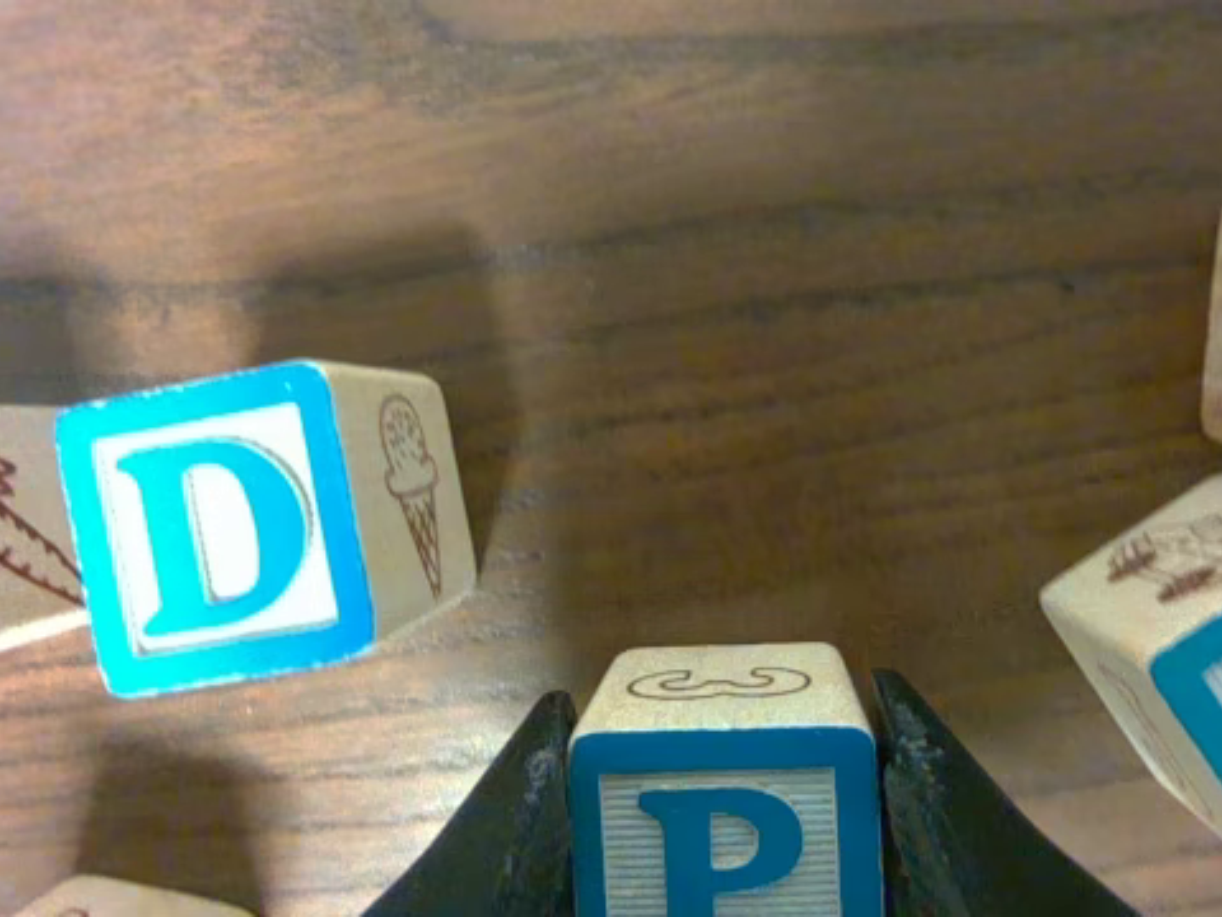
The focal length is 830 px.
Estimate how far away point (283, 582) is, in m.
0.081
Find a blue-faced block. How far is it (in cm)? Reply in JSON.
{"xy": [263, 480], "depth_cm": 8.1}
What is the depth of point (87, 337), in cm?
11.4
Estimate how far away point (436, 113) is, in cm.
11.0
